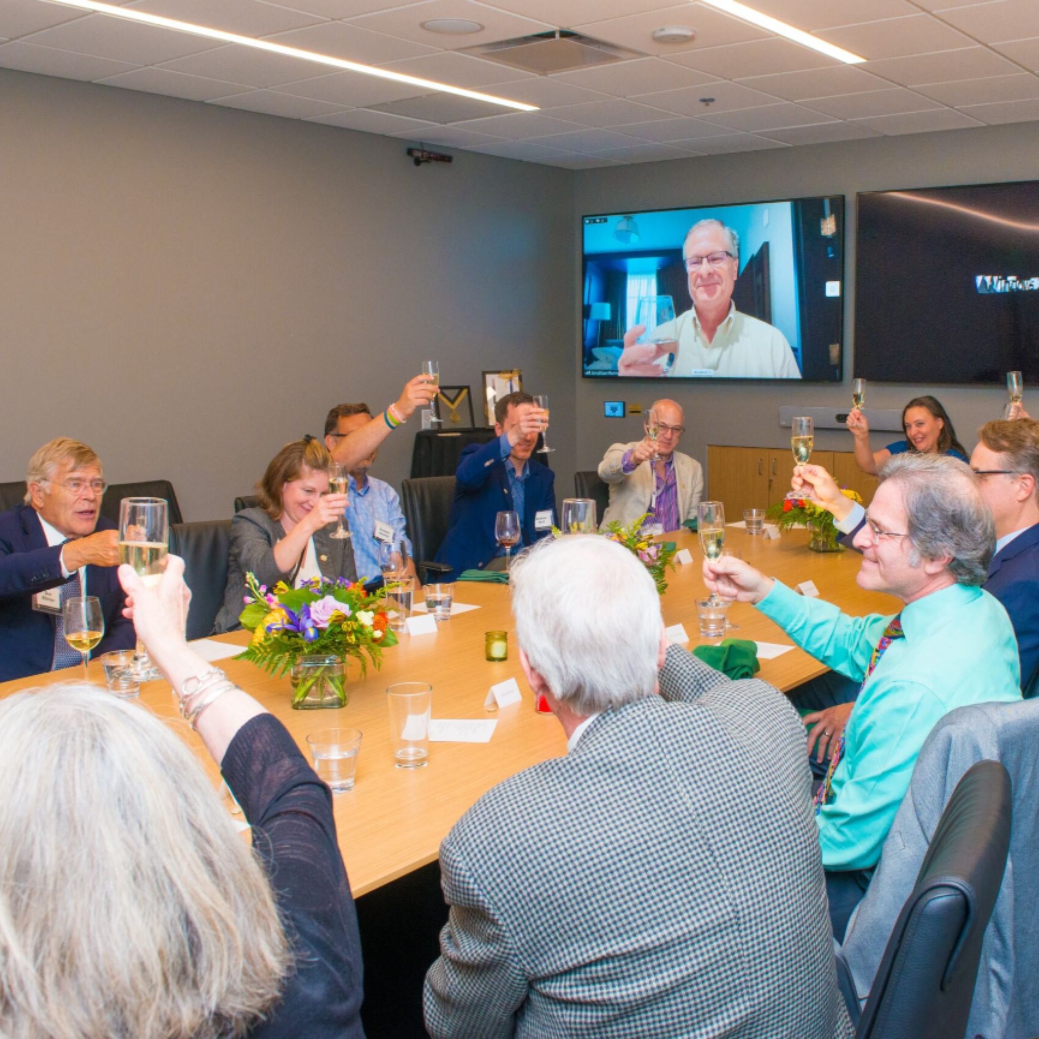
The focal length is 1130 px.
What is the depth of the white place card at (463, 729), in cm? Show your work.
Edges: (428, 731), (494, 731)
True span ≈ 14.5 cm
Span in pixels = 494 − 428 = 66 px
Distance from the camera = focal length × true span / span in pixels = 1130 × 14.5 / 66 = 248.3 cm
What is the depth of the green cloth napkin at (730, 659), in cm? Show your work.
Edges: (694, 654), (756, 645)
True span ≈ 16.5 cm
Span in pixels = √((756 − 694)² + (654 − 645)²) = 63 px
Distance from the camera = focal length × true span / span in pixels = 1130 × 16.5 / 63 = 296.0 cm
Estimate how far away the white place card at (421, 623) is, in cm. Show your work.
Edges: (405, 627), (436, 622)
True span ≈ 9.5 cm
Span in pixels = √((436 − 405)² + (627 − 622)²) = 31 px
Distance from the camera = focal length × true span / span in pixels = 1130 × 9.5 / 31 = 346.3 cm
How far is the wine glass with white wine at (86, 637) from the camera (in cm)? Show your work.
Edges: (87, 596), (87, 678)
True span ≈ 19.2 cm
Span in pixels = 678 − 596 = 82 px
Distance from the camera = focal length × true span / span in pixels = 1130 × 19.2 / 82 = 264.6 cm
